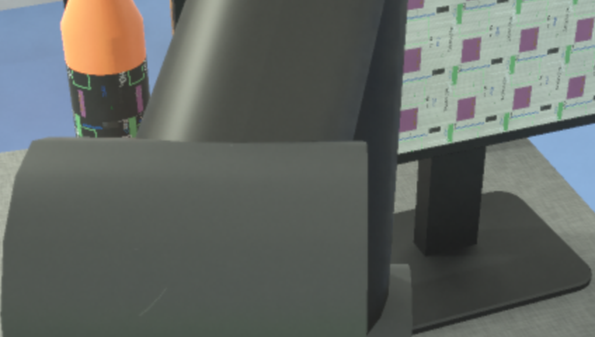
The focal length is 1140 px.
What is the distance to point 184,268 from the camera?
0.30m

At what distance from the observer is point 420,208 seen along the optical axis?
3.434 feet

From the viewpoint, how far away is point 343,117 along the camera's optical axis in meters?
0.36

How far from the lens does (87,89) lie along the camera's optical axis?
3.547 feet

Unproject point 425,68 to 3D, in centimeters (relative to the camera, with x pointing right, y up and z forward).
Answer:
(10.6, 8.3, 93.9)

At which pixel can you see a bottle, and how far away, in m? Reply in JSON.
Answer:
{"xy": [103, 35], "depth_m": 1.052}

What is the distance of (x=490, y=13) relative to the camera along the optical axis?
936 mm

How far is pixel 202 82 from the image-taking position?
34.6cm

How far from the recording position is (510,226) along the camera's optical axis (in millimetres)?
1099

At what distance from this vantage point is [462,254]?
3.476 ft

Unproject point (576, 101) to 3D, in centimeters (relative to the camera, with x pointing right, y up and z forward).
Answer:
(25.1, 6.0, 101.7)
